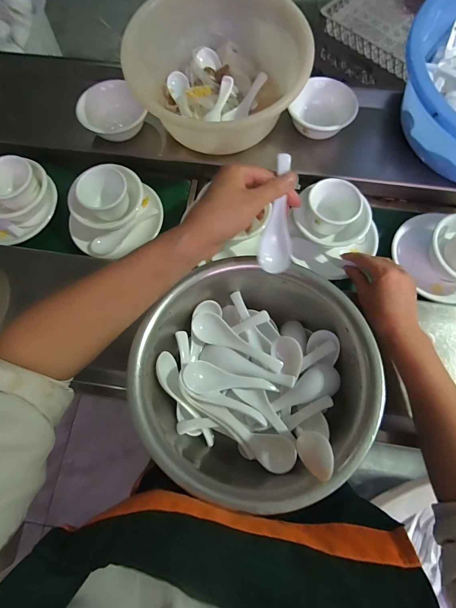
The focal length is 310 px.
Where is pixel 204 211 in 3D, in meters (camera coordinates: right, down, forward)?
(-0.021, -0.081, 0.274)

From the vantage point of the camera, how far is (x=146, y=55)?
0.491 m

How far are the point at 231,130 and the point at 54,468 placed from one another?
1.313 metres

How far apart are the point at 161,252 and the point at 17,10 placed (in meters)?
1.861

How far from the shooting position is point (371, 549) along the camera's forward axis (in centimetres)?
22.6

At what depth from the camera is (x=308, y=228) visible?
0.488 metres

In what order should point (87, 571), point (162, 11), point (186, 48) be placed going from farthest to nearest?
point (186, 48) → point (162, 11) → point (87, 571)

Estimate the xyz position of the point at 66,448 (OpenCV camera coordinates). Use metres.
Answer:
(-0.632, 0.563, 1.210)

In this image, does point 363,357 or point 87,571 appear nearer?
point 87,571

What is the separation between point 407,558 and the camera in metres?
0.222

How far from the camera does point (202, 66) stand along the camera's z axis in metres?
0.529

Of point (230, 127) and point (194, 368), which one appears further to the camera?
point (230, 127)

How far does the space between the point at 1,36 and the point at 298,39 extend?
63.24 inches

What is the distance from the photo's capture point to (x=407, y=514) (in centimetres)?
49.9

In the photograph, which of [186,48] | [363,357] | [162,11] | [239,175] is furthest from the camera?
[186,48]

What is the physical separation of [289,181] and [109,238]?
1.005 feet

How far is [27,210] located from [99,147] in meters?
0.159

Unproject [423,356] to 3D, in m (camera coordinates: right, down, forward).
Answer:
(0.221, 0.060, 0.349)

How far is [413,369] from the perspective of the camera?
1.152 feet

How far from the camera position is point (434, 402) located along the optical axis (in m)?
0.335

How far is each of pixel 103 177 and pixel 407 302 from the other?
18.97 inches

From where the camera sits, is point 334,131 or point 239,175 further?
point 334,131

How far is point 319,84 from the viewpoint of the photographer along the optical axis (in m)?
0.499
